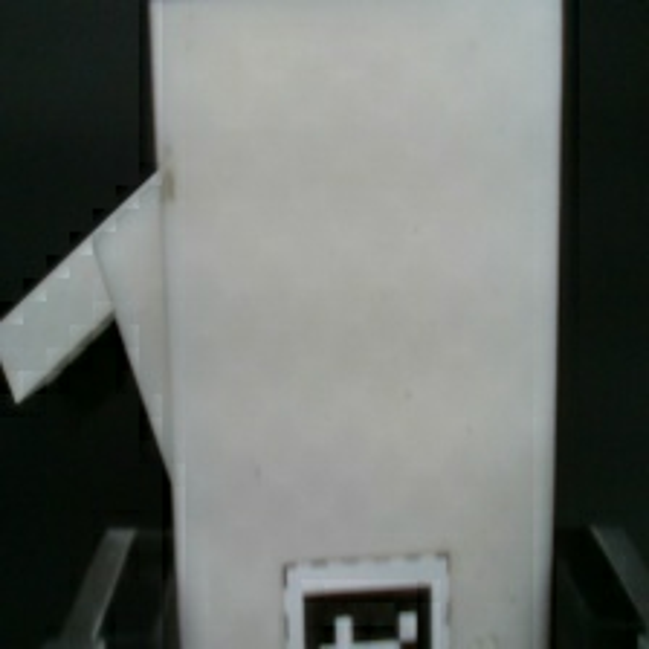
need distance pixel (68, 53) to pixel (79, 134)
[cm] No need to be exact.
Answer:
2 cm
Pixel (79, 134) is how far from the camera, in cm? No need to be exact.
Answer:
22 cm
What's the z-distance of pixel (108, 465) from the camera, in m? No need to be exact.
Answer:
0.23 m
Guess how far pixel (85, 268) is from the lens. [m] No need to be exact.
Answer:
0.20 m
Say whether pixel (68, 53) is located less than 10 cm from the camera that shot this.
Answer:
no
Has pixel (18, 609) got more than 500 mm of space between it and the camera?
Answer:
no
